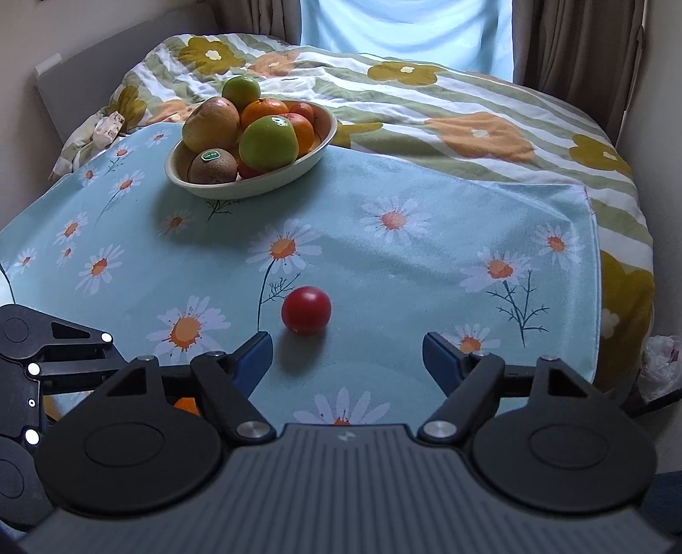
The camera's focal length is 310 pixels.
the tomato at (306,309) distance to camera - 19 cm
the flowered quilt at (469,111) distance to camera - 79 cm
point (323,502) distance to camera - 4 cm
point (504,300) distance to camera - 21 cm
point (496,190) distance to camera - 30 cm
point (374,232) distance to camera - 26 cm
